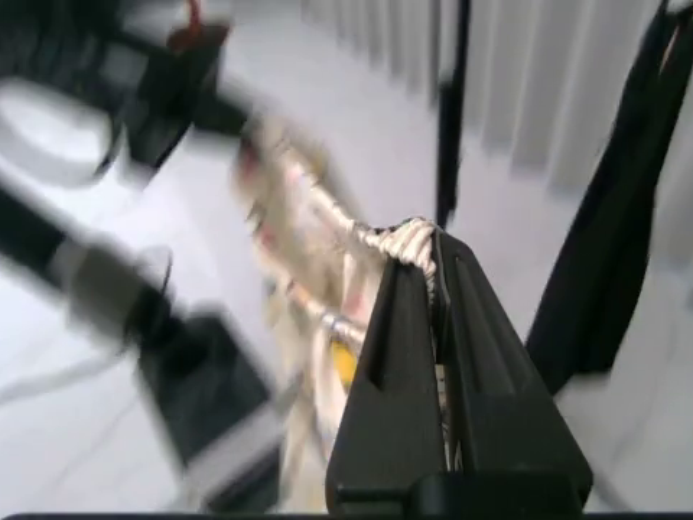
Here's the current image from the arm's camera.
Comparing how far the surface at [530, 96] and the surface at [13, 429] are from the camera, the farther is the surface at [530, 96].
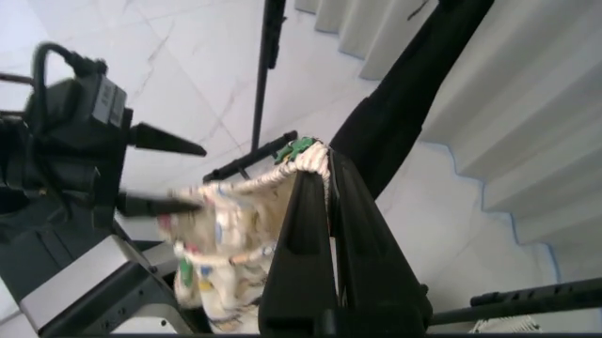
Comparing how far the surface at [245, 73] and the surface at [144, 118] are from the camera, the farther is the surface at [245, 73].
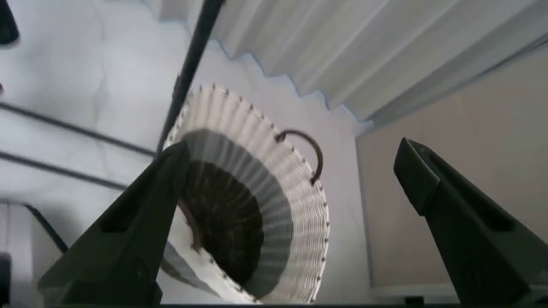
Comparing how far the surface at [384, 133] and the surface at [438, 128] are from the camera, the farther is the surface at [384, 133].
